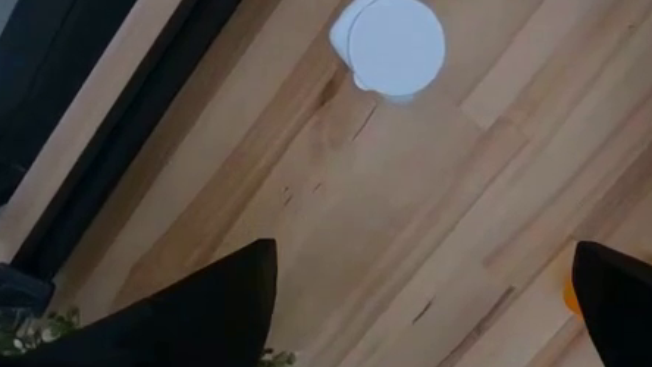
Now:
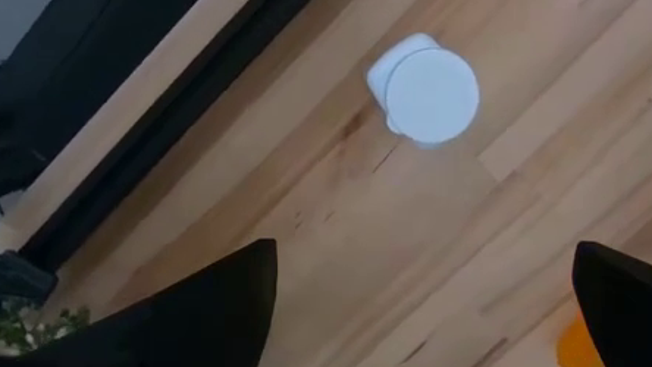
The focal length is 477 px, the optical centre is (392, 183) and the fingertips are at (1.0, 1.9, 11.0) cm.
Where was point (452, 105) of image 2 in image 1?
[419, 53]
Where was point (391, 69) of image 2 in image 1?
[350, 25]
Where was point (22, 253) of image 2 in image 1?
[14, 264]
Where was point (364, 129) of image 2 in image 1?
[341, 95]
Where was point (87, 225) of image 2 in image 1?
[74, 228]
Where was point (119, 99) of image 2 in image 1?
[84, 96]
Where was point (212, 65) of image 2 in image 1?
[172, 49]
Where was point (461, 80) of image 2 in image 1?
[424, 24]
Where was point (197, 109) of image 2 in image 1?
[165, 96]
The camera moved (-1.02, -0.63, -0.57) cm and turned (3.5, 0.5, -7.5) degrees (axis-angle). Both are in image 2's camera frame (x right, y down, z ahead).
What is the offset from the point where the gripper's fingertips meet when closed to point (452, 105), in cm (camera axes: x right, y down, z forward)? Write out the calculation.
Same point in image 1: (419, 53)
Lens distortion: small
Corrected for the turn = (419, 53) rotated by (-3.5, -0.5, 7.5) degrees = (429, 88)
Parallax in x = 429 - 452 = -23 px
Pixels from centre = 429 - 392 = 37 px
Depth = (focal length · move right - pixels from centre · move ahead) / parallax = (477 · (-1.02) - 37 · (-0.57)) / (-23) = (-486.54 - (-21.09)) / (-23) = -465.45 / (-23) = 20.2 cm
Right of the camera = (x - centre x) · depth / focal length = (452 - 392) · 20.2 / 477 = 2.5 cm
Down from the camera = (y - centre y) · depth / focal length = (105 - 183) · 20.2 / 477 = -3.3 cm
From the fingertips = (right, down, depth) - fingertips = (2.5, -3.3, 20.2) - (1.0, 1.9, 11.0) = (1.5, -5.2, 9.2) cm
Between the fingers? no
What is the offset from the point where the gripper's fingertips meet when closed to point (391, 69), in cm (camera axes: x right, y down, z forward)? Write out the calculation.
Same point in image 1: (350, 25)
Lens distortion: small
Corrected for the turn = (350, 25) rotated by (-3.5, -0.5, 7.5) degrees = (365, 52)
Parallax in x = 365 - 391 = -26 px
Pixels from centre = 365 - 392 = -27 px
Depth = (focal length · move right - pixels from centre · move ahead) / parallax = (477 · (-1.02) - (-27) · (-0.57)) / (-26) = (-486.54 - 15.39) / (-26) = -501.93 / (-26) = 19.3 cm
Right of the camera = (x - centre x) · depth / focal length = (391 - 392) · 19.3 / 477 = 0.0 cm
Down from the camera = (y - centre y) · depth / focal length = (69 - 183) · 19.3 / 477 = -4.6 cm
From the fingertips = (right, down, depth) - fingertips = (0.0, -4.6, 19.3) - (1.0, 1.9, 11.0) = (-1.0, -6.5, 8.3) cm
Between the fingers? no
